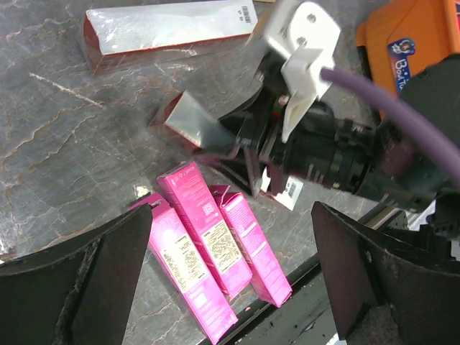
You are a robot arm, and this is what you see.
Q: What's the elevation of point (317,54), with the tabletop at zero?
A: 8.4 inches
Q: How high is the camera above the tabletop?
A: 12.1 inches
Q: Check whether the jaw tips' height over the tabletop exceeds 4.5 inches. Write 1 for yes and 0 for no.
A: 1
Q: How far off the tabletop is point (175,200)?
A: 1.1 inches
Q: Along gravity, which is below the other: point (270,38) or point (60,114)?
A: point (60,114)
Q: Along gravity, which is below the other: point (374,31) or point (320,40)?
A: point (374,31)
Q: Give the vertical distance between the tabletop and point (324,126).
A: 6.9 inches
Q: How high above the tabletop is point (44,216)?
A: 0.0 inches
